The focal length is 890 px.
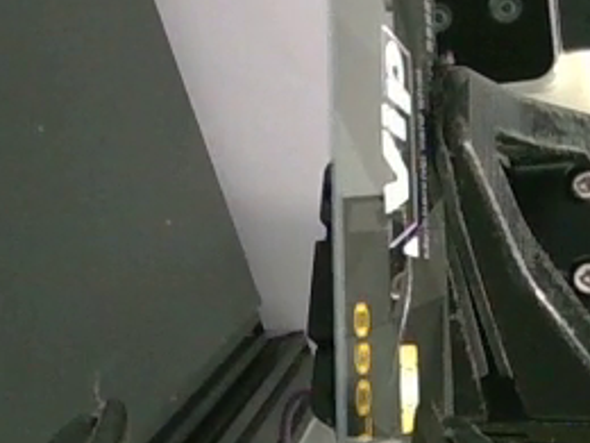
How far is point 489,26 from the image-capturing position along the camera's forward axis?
230 mm

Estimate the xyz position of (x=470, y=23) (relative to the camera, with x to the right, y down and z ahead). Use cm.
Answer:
(4.6, -5.2, 23.1)

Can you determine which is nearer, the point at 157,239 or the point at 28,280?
the point at 28,280

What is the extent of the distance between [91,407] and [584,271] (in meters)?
0.32

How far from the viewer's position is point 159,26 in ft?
2.22

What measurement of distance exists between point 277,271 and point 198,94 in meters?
0.17

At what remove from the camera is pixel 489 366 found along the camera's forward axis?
0.18 m

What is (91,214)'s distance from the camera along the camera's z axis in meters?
0.50

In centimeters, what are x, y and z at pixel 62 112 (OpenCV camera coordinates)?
(-13.2, -6.2, 49.7)

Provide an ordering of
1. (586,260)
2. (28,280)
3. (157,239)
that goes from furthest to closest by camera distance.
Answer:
(157,239), (28,280), (586,260)

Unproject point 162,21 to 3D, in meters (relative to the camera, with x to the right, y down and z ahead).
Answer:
(-0.104, -0.155, 0.683)

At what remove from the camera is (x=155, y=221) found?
1.883 feet

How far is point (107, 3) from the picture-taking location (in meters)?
0.60

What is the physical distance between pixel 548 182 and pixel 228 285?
1.568 feet

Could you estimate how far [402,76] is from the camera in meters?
0.12

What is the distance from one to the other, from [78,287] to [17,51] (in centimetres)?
13.1

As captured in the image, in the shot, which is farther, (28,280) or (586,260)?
(28,280)

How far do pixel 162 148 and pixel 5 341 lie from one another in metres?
0.24

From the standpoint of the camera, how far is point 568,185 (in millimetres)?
190

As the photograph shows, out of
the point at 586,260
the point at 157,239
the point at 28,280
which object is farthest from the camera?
the point at 157,239

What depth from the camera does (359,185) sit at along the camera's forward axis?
111mm

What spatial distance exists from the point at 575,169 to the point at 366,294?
10.0 cm

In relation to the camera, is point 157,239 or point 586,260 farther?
point 157,239
